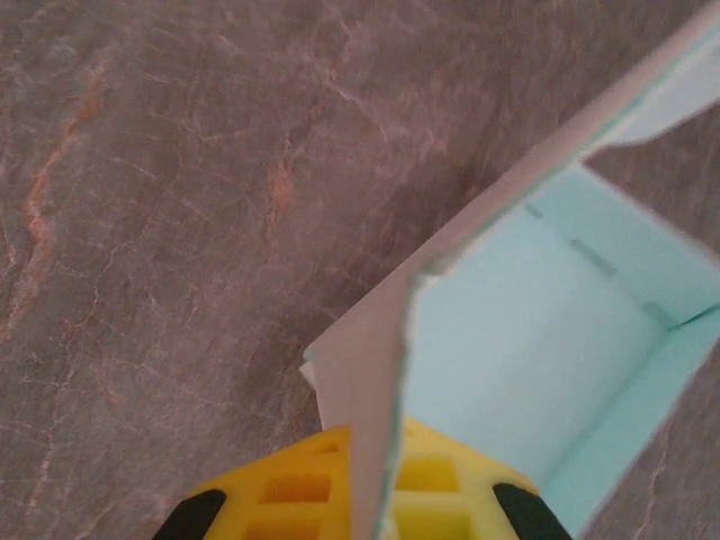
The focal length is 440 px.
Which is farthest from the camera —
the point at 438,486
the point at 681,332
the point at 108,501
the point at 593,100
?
the point at 593,100

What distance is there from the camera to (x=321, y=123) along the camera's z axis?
0.229 m

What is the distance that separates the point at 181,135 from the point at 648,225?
23.1 cm

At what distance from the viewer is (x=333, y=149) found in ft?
0.749

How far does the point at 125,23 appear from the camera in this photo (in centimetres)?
21.8

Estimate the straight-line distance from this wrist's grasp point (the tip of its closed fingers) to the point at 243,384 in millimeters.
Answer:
130

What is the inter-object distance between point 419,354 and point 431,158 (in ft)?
0.341

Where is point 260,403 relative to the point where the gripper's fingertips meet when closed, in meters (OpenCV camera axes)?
(-0.046, 0.028, 0.117)

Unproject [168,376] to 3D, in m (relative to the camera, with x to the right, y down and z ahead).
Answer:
(-0.087, 0.049, 0.205)

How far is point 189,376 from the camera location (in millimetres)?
207

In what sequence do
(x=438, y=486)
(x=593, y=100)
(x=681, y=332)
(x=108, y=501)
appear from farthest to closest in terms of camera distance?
(x=593, y=100) > (x=681, y=332) > (x=108, y=501) > (x=438, y=486)

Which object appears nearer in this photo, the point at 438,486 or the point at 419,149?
the point at 438,486

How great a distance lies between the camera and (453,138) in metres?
0.240

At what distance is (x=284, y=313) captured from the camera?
0.216 meters

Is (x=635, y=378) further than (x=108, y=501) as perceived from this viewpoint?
Yes

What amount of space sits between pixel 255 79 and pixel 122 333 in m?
0.141

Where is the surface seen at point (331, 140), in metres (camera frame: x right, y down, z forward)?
(-0.012, -0.068, 0.229)

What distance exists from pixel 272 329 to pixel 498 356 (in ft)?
0.366

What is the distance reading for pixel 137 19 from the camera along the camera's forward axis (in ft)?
0.719

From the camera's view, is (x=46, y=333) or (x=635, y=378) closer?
(x=46, y=333)

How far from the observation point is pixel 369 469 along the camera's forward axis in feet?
0.225

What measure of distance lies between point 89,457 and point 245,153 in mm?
158

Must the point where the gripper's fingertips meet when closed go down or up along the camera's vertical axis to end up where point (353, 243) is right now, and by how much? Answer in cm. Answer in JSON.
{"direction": "up", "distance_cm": 4.9}

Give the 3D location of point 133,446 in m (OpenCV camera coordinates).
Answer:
(-0.101, 0.080, 0.200)

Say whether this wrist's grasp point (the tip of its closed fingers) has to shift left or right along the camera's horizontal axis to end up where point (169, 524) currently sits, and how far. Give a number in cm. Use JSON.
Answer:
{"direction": "left", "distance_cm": 2.5}

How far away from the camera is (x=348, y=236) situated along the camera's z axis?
22.5 cm

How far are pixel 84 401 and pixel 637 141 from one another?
324mm
